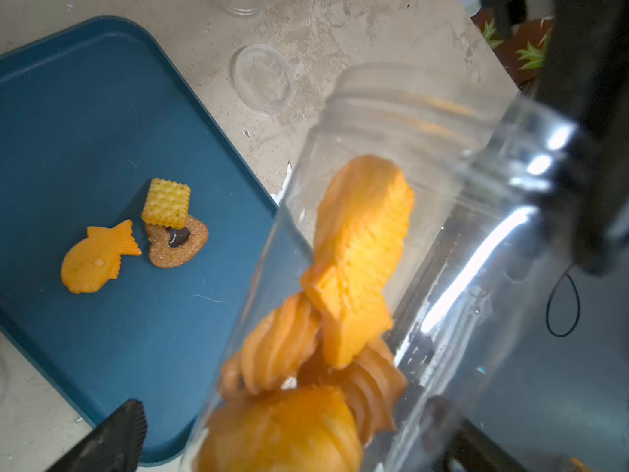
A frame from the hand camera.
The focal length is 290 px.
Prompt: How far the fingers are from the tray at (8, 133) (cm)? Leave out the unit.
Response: 28.4

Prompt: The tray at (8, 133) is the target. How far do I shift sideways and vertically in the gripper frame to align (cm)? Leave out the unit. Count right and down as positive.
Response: [-21.3, -6.6]

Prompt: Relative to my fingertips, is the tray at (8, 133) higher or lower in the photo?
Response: higher

